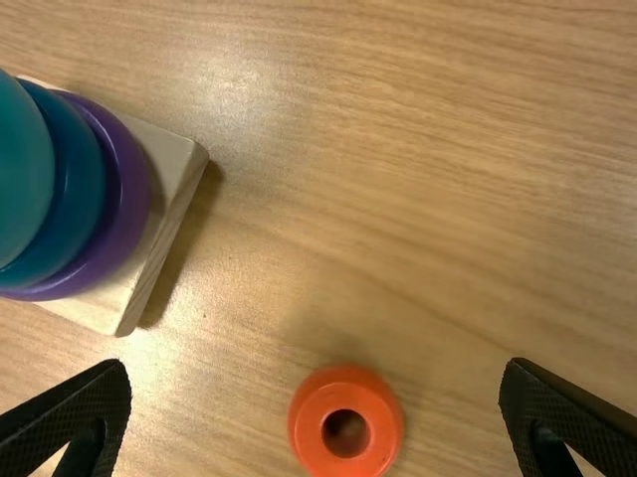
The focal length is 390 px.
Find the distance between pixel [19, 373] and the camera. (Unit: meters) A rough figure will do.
0.17

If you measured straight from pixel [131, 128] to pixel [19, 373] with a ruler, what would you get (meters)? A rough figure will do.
0.12

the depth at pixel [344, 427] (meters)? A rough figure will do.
0.15

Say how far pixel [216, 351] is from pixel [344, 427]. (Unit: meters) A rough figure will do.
0.06

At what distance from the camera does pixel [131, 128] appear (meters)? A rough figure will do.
0.15

